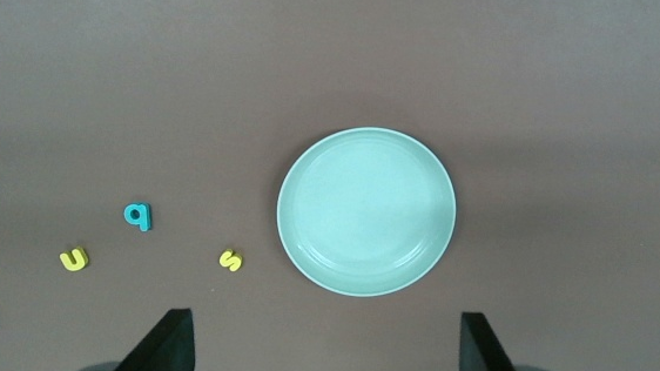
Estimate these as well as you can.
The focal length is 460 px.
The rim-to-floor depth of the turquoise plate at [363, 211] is 21 millimetres.
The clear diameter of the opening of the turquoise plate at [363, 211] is 188 millimetres.
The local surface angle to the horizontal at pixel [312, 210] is 4°.
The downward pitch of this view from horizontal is 73°.
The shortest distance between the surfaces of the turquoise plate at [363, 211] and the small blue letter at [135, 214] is 144 millimetres.
